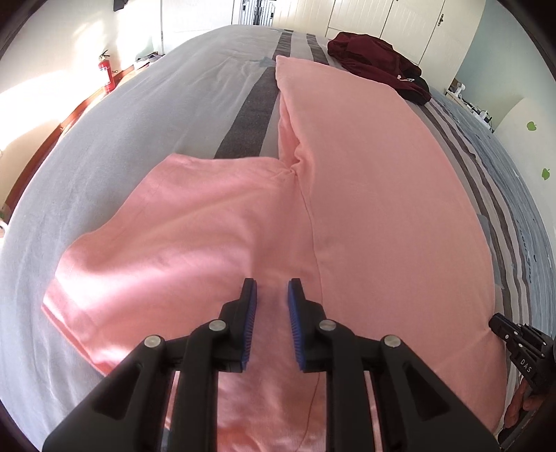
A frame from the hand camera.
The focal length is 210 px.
**Question:** What's the distance to the point at <385, 296> from the camera position?
**Answer:** 0.133 meters

**Question:** Which is closer: the point at <171, 116>, the point at <280, 358>?
**Answer:** The point at <280, 358>

**Question:** the camera and the point at <340, 178> less than 0.4 meters apart? (yes/no)
**Answer:** Yes

**Question:** Can you tell how far the point at <132, 239> is from the camera?
**Answer:** 0.128 meters

**Question:** Which one is more distant from the lens: the point at <232, 184> or the point at <251, 365>?
**Answer:** The point at <232, 184>

